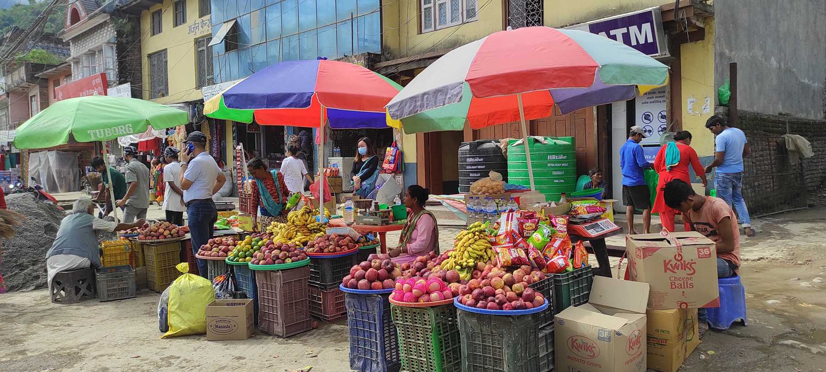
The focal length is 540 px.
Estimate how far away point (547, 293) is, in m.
3.627
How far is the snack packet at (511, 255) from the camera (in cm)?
379.7
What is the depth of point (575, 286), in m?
3.809
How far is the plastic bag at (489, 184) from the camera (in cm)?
565.2
